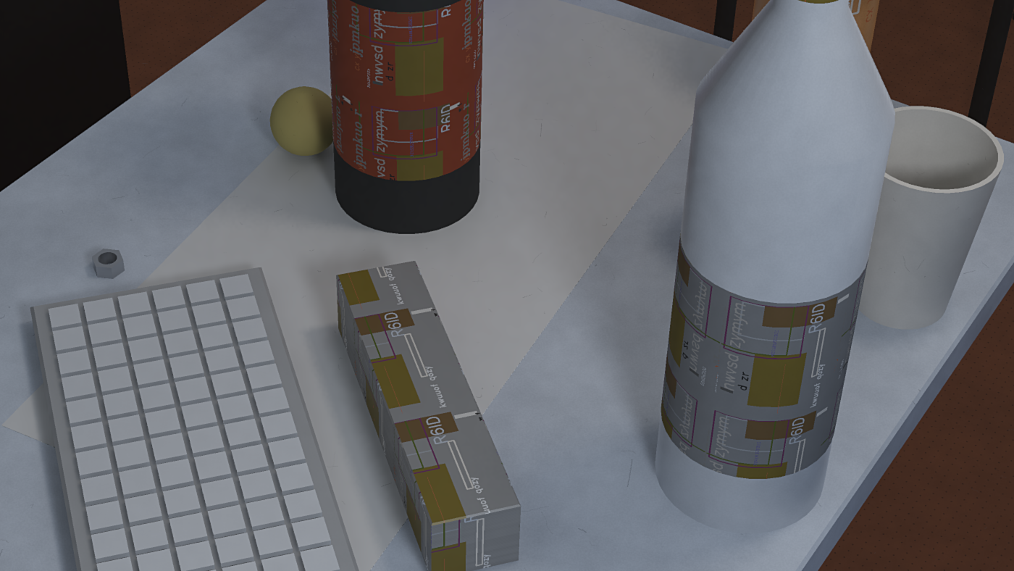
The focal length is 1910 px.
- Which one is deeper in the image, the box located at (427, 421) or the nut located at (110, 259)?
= nut
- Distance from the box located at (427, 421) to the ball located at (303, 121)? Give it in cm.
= 27.4
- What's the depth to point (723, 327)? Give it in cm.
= 88.2
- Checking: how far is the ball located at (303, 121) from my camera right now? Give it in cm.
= 116.0
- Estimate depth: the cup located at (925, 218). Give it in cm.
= 101.9
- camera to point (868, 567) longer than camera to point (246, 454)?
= Yes.
